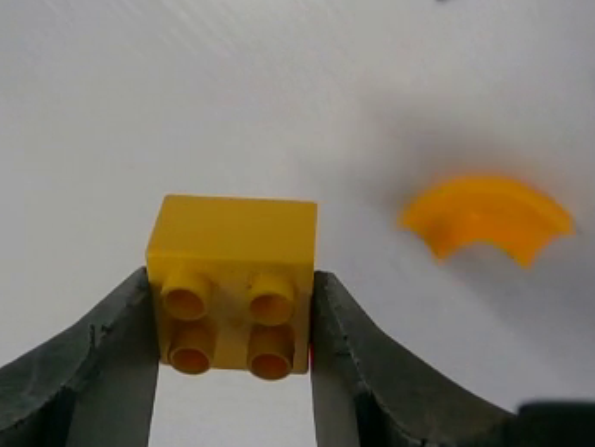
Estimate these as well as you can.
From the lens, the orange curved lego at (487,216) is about 7 in away.
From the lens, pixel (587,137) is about 6 in away.
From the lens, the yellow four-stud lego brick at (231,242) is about 5 in away.
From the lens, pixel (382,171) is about 7 in away.
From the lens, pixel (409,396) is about 3 in away.
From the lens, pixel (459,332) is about 8 in away.
